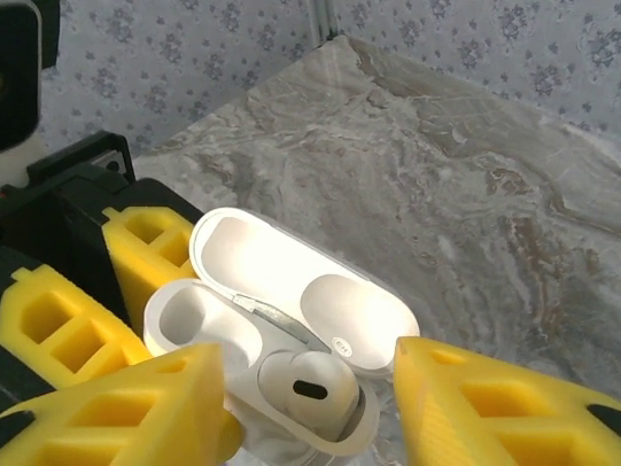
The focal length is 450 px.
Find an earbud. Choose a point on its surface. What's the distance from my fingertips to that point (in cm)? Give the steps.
Where the fingertips would meet: pixel (308, 360), depth ≈ 9.3 cm
Earbud: pixel (307, 389), depth ≈ 9.8 cm
Forward = object depth − fingertip depth = 9.8 − 9.3 = 0.5 cm
Right of the fingertips ≈ 0.0 cm
Down from the fingertips ≈ 0.8 cm
Distance = √(forward² + right² + down²) = √(0.5² + 0.0² + 0.8²) = 0.9 cm
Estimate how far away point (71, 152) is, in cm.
15.1
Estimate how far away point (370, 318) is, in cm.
10.3
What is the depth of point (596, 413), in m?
0.061
